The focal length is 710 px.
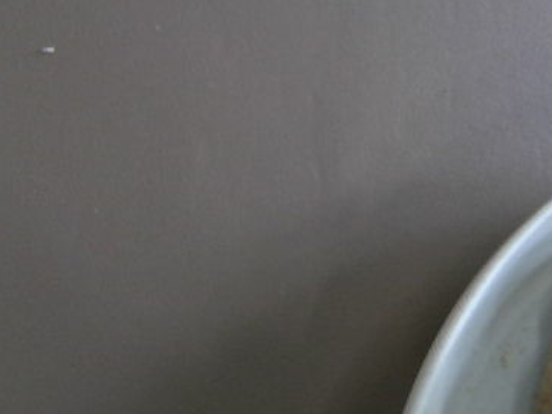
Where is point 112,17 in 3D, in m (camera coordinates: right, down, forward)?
(-0.041, -0.048, 0.183)

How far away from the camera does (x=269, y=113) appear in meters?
0.19

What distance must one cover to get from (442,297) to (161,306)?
7.7 cm

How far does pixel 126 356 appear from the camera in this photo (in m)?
0.18

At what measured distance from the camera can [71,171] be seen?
0.590ft

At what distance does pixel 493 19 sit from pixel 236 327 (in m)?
0.12

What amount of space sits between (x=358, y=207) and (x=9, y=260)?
89 millimetres

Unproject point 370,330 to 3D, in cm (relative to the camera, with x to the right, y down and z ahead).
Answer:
(2.6, 3.4, 19.2)

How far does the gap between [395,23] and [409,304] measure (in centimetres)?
7.9

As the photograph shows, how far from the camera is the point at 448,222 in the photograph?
19.8cm

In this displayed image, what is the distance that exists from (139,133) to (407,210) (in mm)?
75

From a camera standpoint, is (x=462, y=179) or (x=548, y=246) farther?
(x=462, y=179)

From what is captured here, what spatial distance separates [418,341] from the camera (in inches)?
7.64

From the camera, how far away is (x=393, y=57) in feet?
0.65

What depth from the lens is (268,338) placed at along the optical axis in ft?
0.61

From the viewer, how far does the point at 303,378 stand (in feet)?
0.62

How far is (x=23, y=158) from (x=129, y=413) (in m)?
0.07

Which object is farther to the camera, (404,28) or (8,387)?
(404,28)

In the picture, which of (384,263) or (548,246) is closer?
(548,246)

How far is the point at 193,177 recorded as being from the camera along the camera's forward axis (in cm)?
18.5

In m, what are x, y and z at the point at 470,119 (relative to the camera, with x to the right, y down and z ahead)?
(0.056, -0.025, 0.201)
